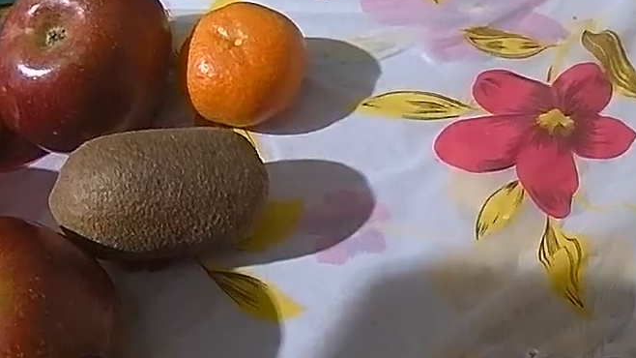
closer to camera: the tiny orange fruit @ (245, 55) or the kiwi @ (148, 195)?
The kiwi
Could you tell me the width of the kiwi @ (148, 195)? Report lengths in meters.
Approximately 0.039 meters
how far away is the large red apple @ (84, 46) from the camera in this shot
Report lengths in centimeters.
Approximately 22.2 centimeters
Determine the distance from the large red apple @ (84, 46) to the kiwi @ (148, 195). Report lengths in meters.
Approximately 0.060 meters
